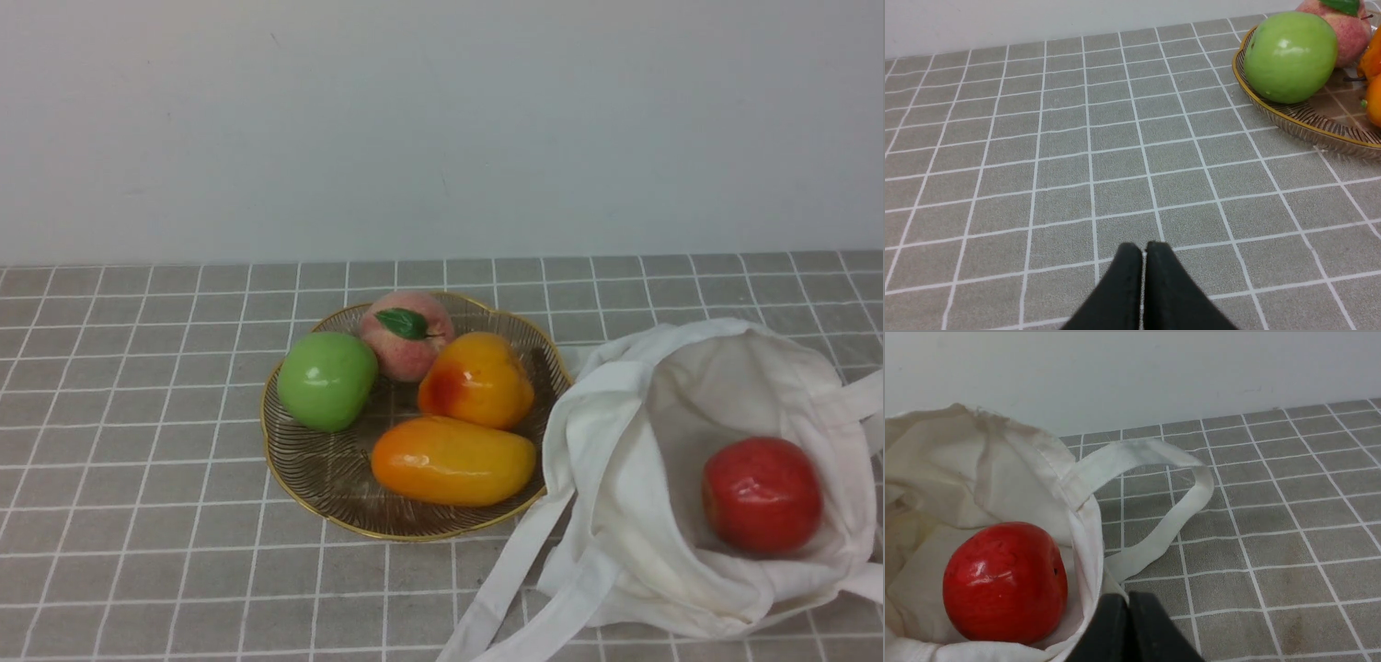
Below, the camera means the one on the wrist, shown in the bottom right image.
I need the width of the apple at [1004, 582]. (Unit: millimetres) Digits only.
80

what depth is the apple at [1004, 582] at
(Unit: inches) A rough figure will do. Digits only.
11

